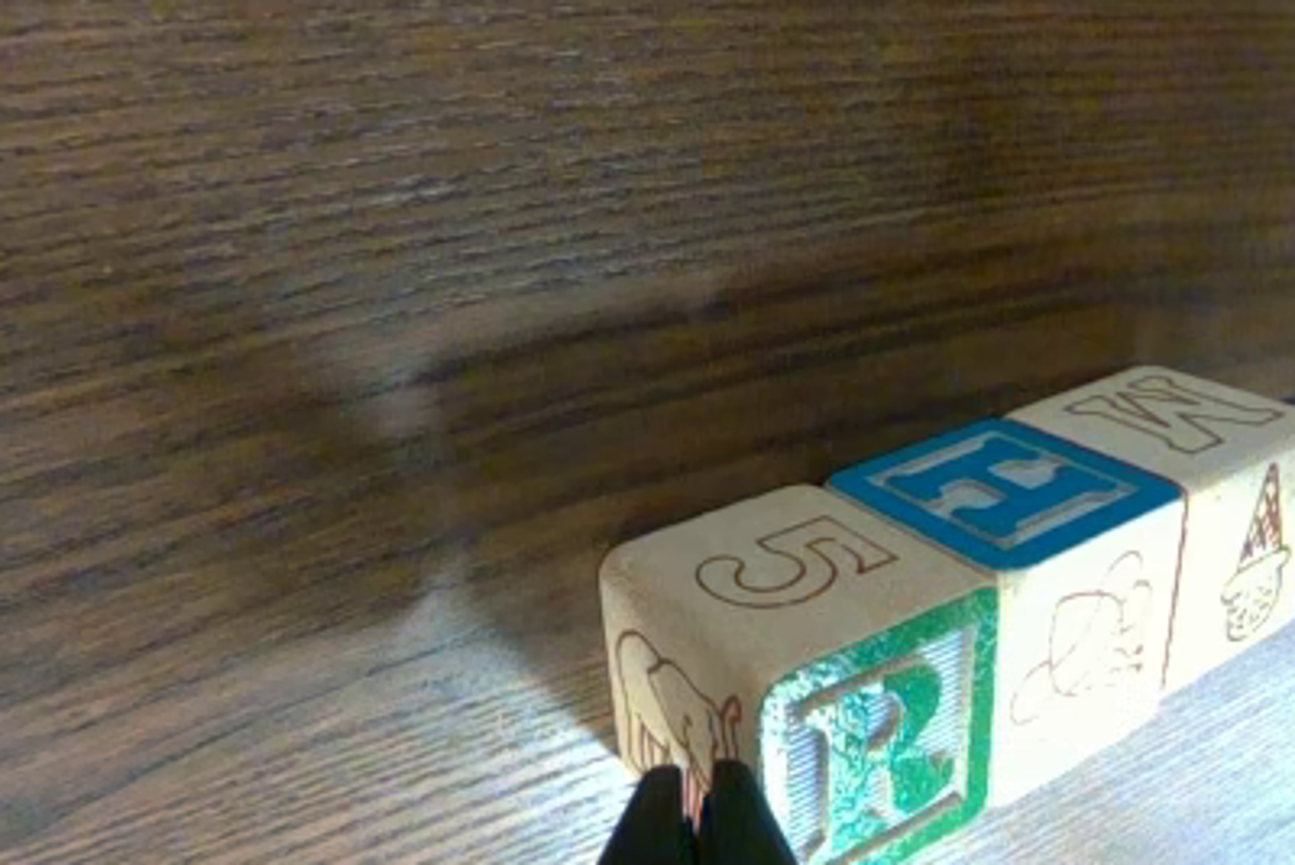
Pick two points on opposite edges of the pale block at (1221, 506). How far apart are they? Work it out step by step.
True span ≈ 3.8 cm
Edges: (1143, 369), (1286, 619)
Span in the image = sqrt((1286 - 1143)^2 + (619 - 369)^2) = 288 px
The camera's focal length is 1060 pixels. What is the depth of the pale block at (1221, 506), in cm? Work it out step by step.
Depth = focal length * true span / span in the image = 1060 * 3.8 / 288 = 14.0 cm
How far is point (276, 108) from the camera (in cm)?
8.5
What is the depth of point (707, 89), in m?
0.105
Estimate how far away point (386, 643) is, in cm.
10.5
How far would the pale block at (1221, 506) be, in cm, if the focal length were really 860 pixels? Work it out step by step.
Depth = focal length * true span / span in the image = 860 * 3.8 / 288 = 11.3 cm
